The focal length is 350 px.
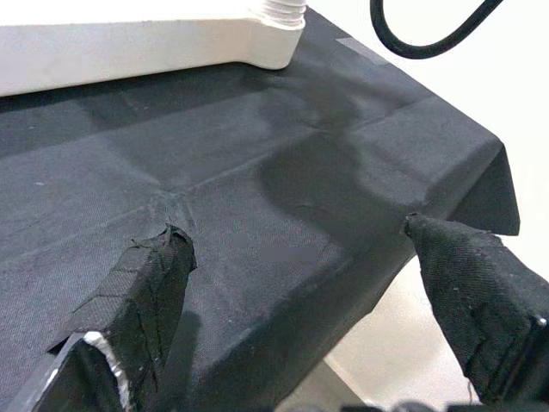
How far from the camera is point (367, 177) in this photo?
271 mm

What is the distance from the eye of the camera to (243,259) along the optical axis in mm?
183

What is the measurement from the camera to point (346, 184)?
258 mm

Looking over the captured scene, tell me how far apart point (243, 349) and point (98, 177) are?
0.392 ft

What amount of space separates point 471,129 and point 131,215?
1.239ft

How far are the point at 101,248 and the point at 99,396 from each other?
0.362ft

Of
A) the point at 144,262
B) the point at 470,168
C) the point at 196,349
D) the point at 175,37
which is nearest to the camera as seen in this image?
the point at 144,262

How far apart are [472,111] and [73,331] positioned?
0.486 m

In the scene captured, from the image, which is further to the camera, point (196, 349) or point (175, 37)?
point (175, 37)

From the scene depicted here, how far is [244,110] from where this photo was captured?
11.09 inches

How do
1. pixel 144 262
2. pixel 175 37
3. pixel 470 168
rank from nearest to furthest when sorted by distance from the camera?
pixel 144 262, pixel 175 37, pixel 470 168

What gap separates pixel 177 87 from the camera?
0.899ft

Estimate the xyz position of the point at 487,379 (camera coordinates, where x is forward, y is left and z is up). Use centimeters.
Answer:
(7.0, -4.3, -3.5)

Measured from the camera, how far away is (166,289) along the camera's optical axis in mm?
86

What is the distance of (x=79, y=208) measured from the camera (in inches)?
6.82

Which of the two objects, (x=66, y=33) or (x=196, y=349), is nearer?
(x=196, y=349)

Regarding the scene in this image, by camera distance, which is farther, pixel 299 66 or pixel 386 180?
pixel 299 66

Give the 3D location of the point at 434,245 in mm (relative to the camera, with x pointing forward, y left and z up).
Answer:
(93, -43, -10)

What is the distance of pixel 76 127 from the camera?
0.210 metres

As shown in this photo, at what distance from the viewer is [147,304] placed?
7.4 cm

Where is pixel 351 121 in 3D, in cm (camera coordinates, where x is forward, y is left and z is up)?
(32.5, -7.2, 7.8)

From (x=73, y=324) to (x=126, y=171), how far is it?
0.151m

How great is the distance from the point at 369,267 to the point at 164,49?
8.37 inches
